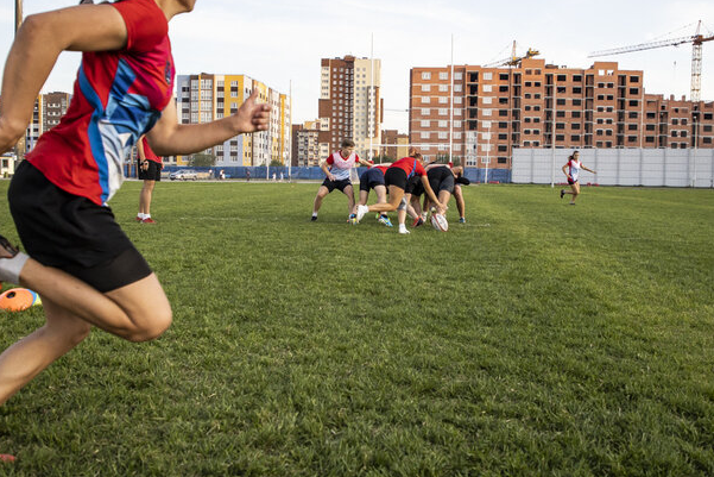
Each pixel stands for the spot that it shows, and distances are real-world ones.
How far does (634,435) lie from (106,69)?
9.93 ft

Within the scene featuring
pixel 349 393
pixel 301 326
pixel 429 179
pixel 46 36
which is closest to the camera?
pixel 46 36

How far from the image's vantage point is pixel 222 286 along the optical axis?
6106 mm

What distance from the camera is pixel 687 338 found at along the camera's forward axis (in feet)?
15.0

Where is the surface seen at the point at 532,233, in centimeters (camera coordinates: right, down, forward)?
(380, -11, 1174)

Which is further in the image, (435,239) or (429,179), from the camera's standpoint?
(429,179)

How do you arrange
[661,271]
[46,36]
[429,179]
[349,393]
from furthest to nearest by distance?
[429,179], [661,271], [349,393], [46,36]

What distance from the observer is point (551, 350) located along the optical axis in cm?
412

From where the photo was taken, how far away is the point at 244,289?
596 cm

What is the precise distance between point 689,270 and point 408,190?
6.09m

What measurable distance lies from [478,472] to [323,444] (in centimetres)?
74

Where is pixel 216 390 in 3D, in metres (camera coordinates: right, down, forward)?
(-0.84, 0.91, 3.30)

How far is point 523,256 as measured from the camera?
851 centimetres

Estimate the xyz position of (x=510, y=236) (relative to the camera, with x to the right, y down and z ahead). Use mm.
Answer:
(3140, -55, 11136)

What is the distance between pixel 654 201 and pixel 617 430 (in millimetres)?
28066

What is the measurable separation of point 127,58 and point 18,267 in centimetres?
96

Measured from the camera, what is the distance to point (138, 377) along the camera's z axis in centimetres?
345

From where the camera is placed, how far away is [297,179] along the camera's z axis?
7805 cm

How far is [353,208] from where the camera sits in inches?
552

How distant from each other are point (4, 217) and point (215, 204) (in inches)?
288

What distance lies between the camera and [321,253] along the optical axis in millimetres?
8422

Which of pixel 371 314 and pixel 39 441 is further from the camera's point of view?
pixel 371 314
